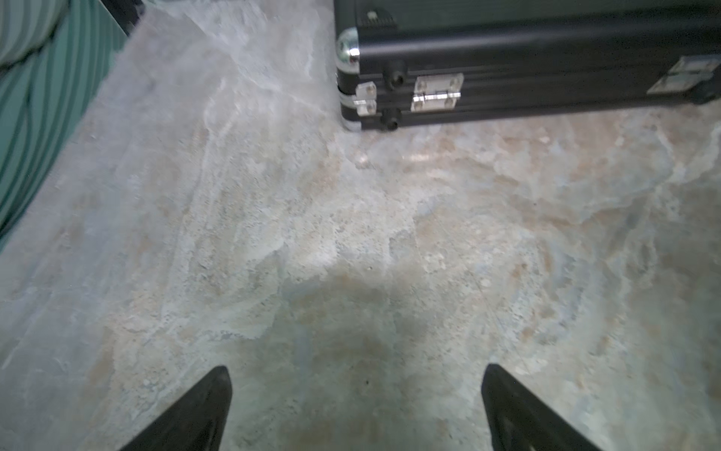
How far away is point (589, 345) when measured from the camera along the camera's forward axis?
0.134 meters

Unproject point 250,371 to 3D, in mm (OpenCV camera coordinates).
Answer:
(-59, 75, 140)

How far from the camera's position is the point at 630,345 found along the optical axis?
13.3 centimetres

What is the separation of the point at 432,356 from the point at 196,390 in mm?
110

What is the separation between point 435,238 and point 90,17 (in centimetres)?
41.1

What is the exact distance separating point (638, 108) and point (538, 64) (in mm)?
112

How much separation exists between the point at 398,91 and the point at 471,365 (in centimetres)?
15.9

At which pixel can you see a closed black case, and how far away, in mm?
[526, 66], 154 mm

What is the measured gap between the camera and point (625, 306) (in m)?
0.140

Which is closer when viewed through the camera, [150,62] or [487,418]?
[487,418]

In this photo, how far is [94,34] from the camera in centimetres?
26.7

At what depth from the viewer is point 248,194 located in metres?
0.188

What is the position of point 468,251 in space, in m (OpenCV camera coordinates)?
(0.070, 0.014, 0.159)

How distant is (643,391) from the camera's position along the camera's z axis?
0.125 meters

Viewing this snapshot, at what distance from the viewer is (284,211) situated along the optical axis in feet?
0.590

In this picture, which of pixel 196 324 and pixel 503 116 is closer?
pixel 196 324

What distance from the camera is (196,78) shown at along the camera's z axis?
0.806ft

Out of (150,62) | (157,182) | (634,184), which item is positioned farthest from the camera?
(150,62)
